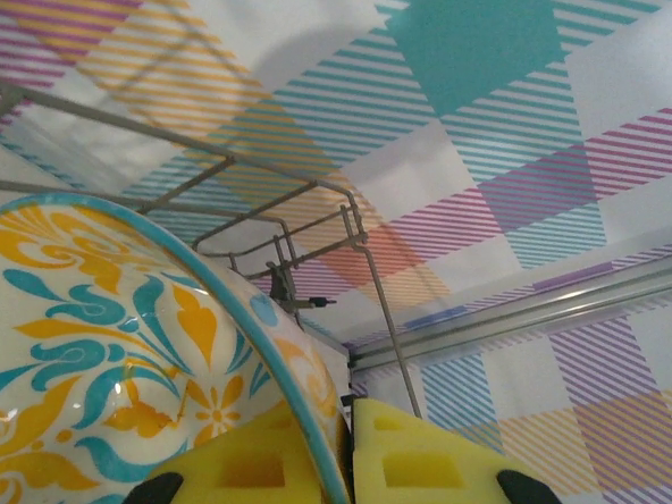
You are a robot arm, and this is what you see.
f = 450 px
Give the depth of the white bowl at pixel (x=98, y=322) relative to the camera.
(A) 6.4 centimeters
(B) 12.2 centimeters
B
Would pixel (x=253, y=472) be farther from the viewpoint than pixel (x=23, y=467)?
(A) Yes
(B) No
B
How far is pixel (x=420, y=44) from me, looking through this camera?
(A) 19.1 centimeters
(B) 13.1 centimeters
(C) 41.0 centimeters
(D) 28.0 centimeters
D
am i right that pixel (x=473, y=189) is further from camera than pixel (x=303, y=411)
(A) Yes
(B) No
A
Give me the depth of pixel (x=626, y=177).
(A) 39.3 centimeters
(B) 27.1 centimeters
A
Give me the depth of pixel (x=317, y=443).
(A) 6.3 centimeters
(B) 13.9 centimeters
A
